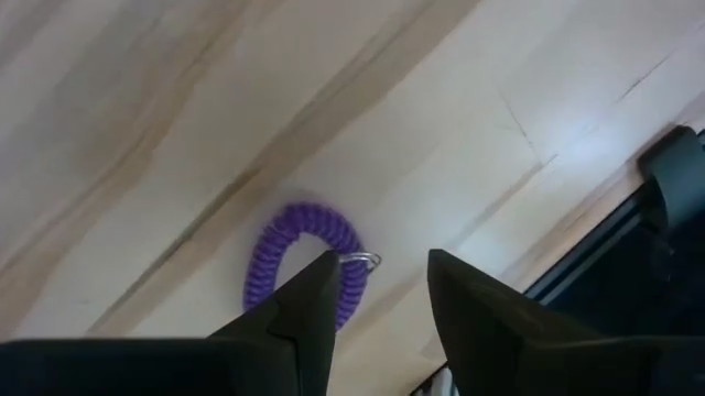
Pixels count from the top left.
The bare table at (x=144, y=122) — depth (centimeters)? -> 9.8 centimeters
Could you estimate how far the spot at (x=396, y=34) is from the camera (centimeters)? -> 11.1 centimeters
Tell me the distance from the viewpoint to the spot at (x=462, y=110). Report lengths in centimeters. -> 13.0 centimeters
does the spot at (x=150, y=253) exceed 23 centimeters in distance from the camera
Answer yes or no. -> no
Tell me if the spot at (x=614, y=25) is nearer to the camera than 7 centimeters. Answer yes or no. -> no
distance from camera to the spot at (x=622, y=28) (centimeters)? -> 13.8 centimeters
